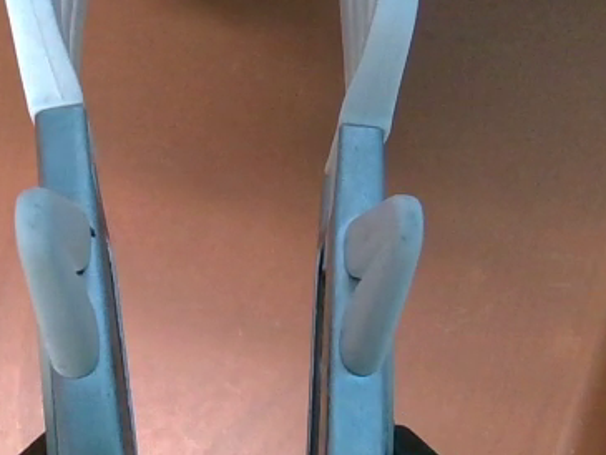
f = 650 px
The spot at <246, 180> has a depth from the camera of 0.174 m.
Along the camera's viewing axis, the spot at <483, 311> is 0.184 m out.
Looking through the camera, the spot at <420, 173> is about 0.179 m away.
When the spot at <527, 166> and the spot at <334, 445> are compared by camera distance, the farther is the spot at <527, 166>.
Looking through the camera, the spot at <508, 193> is about 0.182 m away.
The spot at <568, 115> sits 0.182 m from the camera.
